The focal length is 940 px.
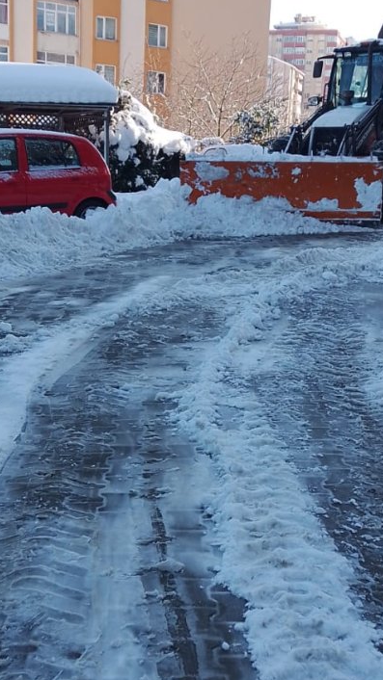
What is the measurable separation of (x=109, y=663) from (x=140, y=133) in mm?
20856

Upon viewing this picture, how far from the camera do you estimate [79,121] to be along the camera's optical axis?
901 inches

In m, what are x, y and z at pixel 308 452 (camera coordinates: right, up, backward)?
(0.66, -0.63, -5.22)

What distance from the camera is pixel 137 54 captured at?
5600 centimetres

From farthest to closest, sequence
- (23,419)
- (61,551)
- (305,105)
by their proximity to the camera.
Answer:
1. (305,105)
2. (23,419)
3. (61,551)

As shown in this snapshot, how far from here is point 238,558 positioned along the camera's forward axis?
385cm

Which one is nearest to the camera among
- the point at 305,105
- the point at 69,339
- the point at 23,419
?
the point at 23,419

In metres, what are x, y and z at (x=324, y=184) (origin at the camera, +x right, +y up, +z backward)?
(2.43, 2.83, -17.18)

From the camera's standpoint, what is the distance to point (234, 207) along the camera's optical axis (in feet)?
55.9

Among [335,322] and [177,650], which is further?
[335,322]

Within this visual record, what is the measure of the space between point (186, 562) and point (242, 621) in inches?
20.9

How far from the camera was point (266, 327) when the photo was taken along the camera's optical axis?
8.41 meters

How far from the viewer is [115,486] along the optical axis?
4.71 m

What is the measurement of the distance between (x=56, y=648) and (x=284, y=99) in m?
48.1

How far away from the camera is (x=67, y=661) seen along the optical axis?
3.14m

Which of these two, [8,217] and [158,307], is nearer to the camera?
[158,307]

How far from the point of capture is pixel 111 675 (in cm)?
306

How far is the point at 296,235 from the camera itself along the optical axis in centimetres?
1658

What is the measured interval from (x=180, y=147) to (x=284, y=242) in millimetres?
9082

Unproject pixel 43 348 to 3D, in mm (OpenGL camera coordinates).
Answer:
(-1176, -70, -7544)

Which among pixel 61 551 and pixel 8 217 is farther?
pixel 8 217

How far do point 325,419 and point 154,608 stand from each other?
2591 mm

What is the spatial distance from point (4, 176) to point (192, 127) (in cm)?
3273
